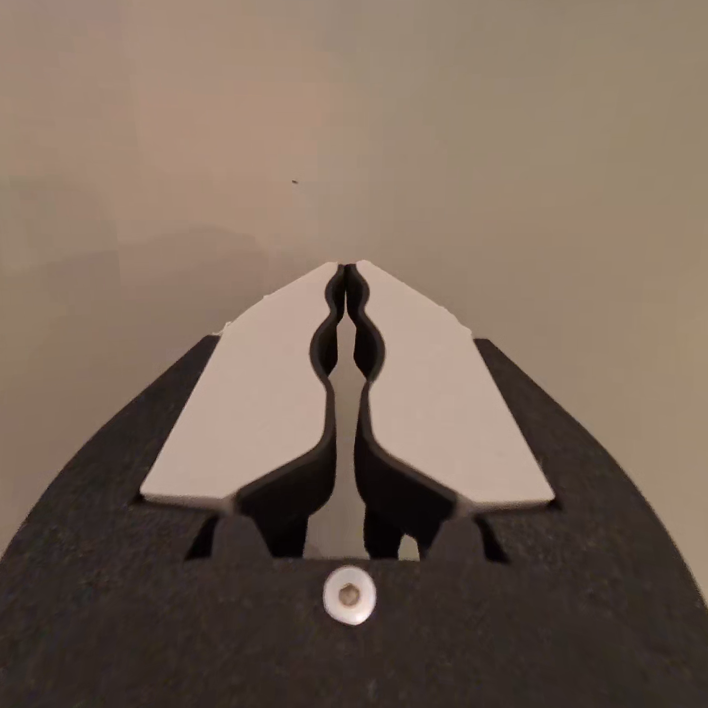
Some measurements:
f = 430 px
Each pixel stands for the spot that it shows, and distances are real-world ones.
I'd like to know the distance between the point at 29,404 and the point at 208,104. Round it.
approximately 0.16 metres
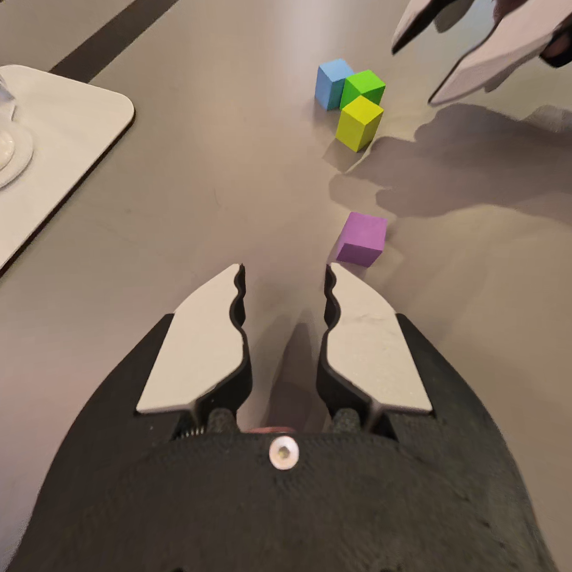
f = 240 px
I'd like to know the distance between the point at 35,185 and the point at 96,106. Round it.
approximately 0.09 metres
